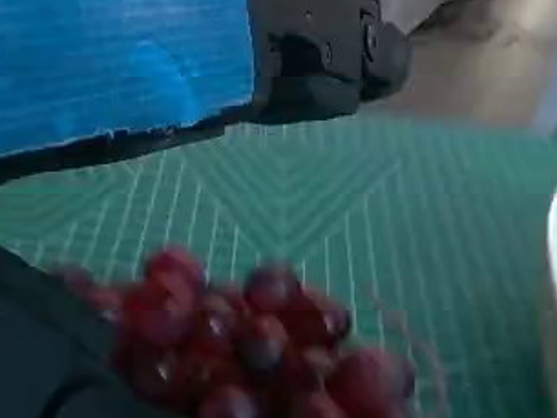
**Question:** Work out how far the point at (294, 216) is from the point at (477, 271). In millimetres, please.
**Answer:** 85 millimetres.

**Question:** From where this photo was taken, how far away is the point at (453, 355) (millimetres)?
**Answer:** 269 millimetres.

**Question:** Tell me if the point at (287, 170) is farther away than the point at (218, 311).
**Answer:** Yes.

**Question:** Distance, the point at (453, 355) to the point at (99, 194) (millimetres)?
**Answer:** 171 millimetres.

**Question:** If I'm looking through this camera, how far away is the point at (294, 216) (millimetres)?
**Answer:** 333 millimetres.

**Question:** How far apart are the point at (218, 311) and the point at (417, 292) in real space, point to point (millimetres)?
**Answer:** 119 millimetres.

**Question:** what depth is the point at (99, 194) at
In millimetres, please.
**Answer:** 328 millimetres.

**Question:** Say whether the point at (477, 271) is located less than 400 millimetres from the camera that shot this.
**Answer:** Yes.

